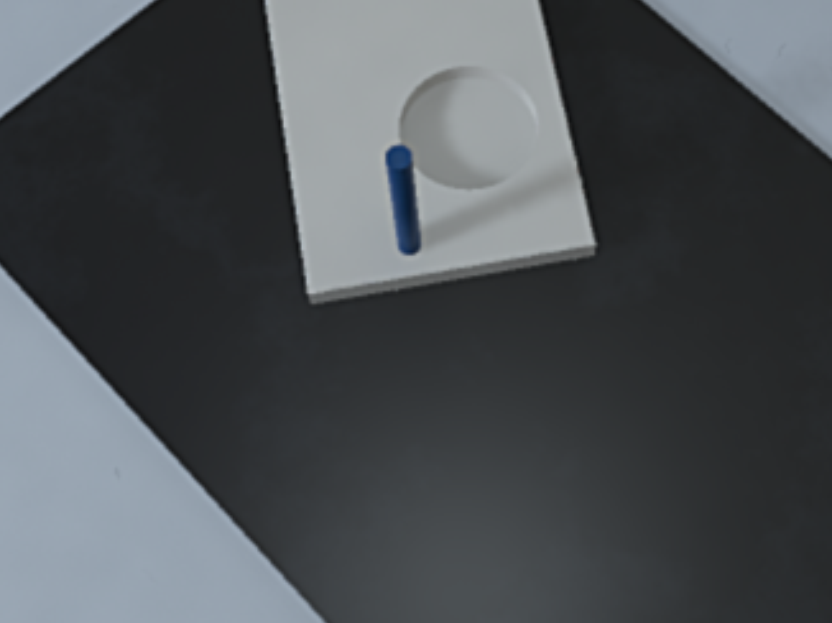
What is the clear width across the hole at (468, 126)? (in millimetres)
Around 42 millimeters
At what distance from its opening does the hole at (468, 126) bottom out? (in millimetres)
Around 7 millimeters
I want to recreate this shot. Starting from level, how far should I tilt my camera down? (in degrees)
Around 69 deg
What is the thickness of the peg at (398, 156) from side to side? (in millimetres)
Around 7 millimeters
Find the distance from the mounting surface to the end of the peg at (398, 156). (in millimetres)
Around 56 millimeters
